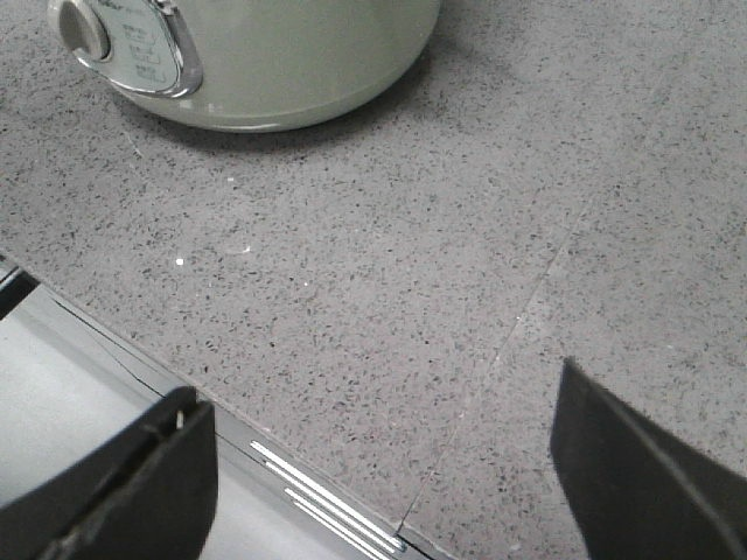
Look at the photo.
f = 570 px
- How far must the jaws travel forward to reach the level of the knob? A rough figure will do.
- 22 cm.
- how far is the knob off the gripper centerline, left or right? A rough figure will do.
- Left: 16 cm.
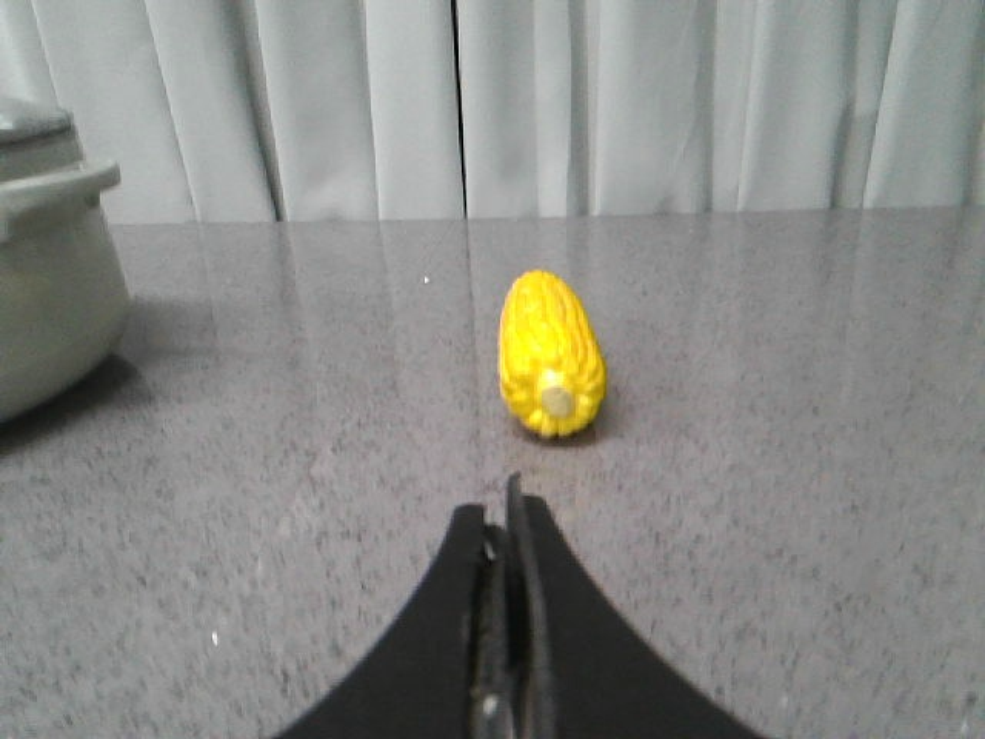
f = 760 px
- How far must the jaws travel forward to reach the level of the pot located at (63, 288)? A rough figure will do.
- 27 cm.
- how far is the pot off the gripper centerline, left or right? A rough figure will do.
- Left: 22 cm.
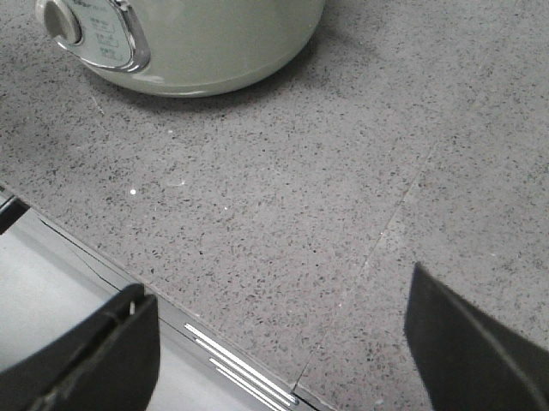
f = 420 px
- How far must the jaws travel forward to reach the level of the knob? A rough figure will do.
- 22 cm.
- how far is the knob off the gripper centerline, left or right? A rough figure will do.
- Left: 16 cm.
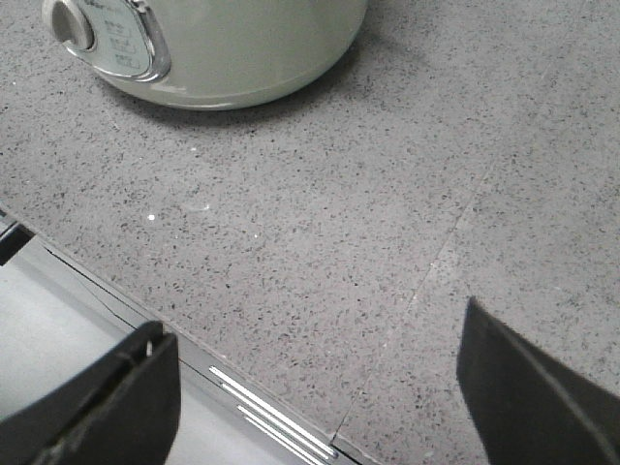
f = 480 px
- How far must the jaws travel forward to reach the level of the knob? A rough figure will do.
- 22 cm.
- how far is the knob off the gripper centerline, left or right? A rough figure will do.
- Left: 15 cm.
